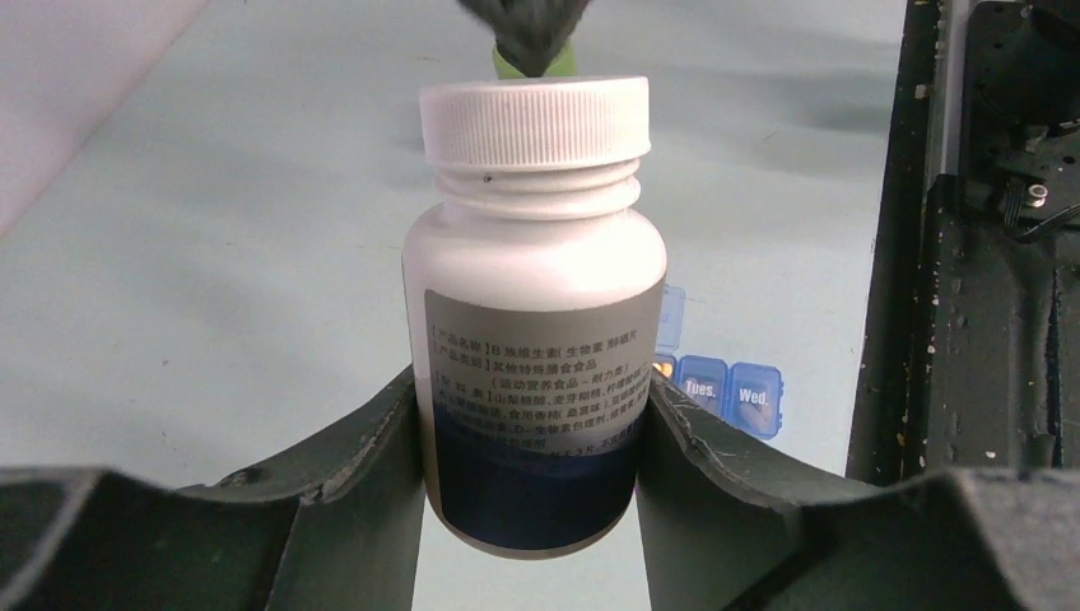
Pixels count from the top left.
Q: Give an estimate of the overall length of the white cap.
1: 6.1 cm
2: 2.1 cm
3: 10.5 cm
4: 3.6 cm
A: 4
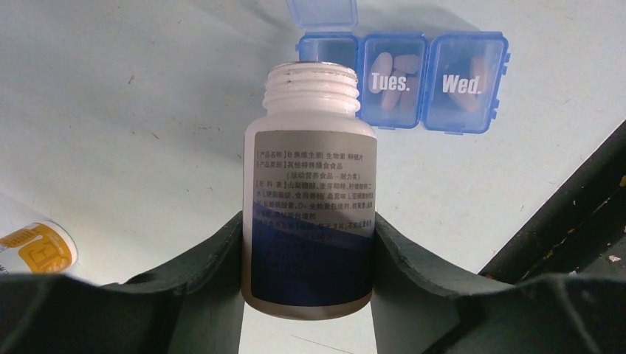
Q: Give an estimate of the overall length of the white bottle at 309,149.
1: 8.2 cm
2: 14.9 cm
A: 1
